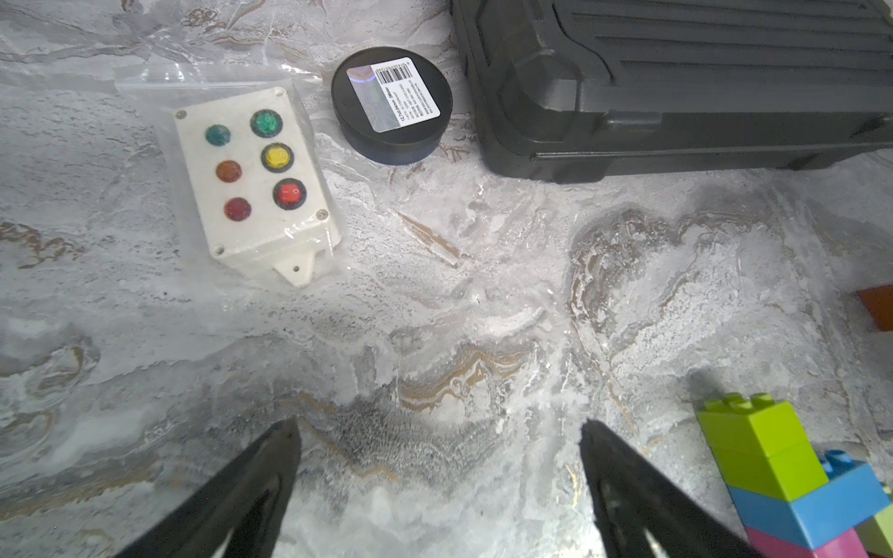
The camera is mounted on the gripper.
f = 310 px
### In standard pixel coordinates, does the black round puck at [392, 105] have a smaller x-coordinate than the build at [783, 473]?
Yes

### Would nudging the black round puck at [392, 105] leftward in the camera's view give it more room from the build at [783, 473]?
Yes

